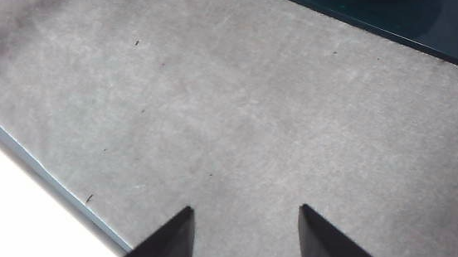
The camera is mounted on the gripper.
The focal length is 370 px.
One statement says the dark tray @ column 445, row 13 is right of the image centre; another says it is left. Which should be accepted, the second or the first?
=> The first
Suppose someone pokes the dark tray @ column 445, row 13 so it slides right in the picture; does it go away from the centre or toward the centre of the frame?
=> Away from the centre
